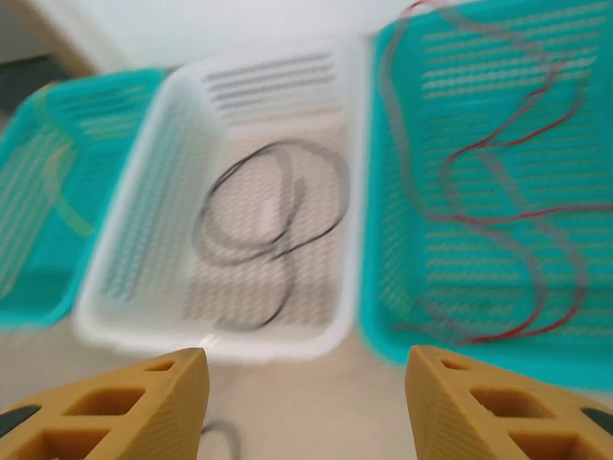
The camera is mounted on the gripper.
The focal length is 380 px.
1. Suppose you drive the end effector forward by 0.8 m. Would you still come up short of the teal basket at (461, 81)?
no
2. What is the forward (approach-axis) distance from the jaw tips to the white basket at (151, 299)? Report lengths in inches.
approx. 10.3 in
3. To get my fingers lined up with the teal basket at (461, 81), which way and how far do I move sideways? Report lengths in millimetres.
right: 175 mm
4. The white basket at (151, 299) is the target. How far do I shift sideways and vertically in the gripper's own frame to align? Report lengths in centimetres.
left: 17.1 cm; down: 18.3 cm
